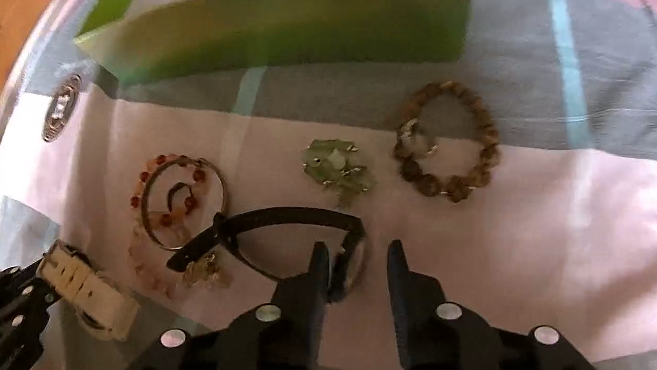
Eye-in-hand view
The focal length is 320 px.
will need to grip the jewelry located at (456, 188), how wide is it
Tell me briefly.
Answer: The estimated width of the jewelry located at (456, 188) is 2.3 in.
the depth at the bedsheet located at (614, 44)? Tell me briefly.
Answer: The z-distance from the camera to the bedsheet located at (614, 44) is 7.0 in.
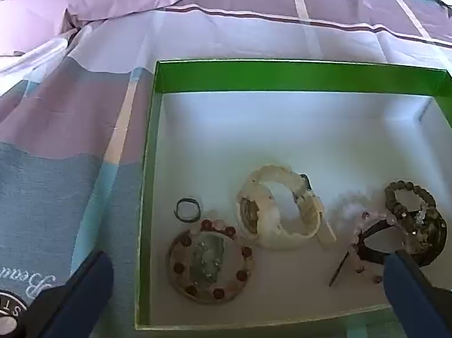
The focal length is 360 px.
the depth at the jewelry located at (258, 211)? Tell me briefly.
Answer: The z-distance from the camera to the jewelry located at (258, 211) is 9.5 in.
